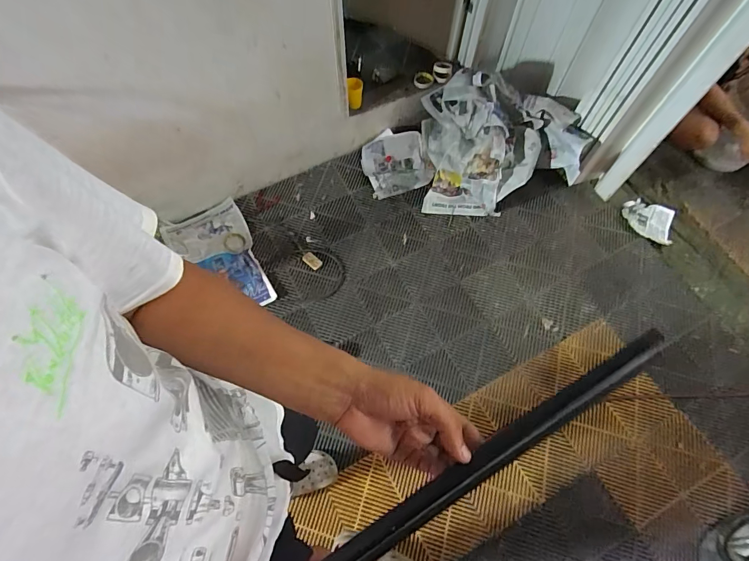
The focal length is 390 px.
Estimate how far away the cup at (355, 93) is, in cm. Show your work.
Endpoints: (354, 77), (354, 110)
Physical span ~ 13.2 cm
Span in the image = 110 - 77 = 33 px
Distance = focal length * physical span / span in the image = 390 * 13.2 / 33 = 156.0 cm
